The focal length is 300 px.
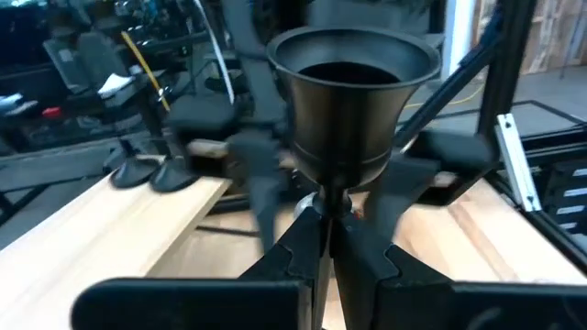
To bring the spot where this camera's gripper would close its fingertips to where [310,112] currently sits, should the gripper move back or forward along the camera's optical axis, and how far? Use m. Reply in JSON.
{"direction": "back", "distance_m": 0.031}

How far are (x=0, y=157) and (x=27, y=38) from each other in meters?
1.593

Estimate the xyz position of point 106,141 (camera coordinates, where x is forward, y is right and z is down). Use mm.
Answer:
(3169, -2036, -285)

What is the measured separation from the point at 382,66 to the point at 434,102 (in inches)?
16.25

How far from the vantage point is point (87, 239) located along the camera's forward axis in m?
0.306

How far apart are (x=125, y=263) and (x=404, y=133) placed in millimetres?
414

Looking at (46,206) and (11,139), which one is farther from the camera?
(11,139)

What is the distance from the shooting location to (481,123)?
1.595ft

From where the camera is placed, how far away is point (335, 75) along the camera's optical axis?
9.2cm

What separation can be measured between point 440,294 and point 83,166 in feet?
11.139

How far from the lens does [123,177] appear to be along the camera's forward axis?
386 millimetres

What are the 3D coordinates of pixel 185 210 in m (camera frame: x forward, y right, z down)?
(0.324, -0.121, 0.046)

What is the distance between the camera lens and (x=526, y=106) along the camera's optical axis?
89.30 inches

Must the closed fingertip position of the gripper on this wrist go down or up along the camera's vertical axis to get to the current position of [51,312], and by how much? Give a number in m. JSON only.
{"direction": "down", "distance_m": 0.096}

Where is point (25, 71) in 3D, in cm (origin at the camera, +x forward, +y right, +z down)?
(176.4, -162.4, -58.2)

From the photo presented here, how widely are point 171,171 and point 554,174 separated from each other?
24.62 inches

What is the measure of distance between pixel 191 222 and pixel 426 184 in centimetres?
23.6

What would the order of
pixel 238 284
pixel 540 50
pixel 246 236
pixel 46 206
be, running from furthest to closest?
pixel 540 50 > pixel 46 206 > pixel 246 236 > pixel 238 284

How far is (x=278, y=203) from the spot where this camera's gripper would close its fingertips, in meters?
0.055

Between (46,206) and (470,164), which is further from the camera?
(46,206)

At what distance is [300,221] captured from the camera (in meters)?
0.091

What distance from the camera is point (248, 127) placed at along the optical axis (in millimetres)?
179

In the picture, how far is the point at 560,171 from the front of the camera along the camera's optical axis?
1.679ft

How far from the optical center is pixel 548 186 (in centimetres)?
52.4

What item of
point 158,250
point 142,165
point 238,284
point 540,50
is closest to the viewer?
point 238,284

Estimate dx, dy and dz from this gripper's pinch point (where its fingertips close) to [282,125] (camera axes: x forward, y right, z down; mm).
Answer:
(77, -18, -46)

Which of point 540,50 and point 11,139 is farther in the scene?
point 11,139
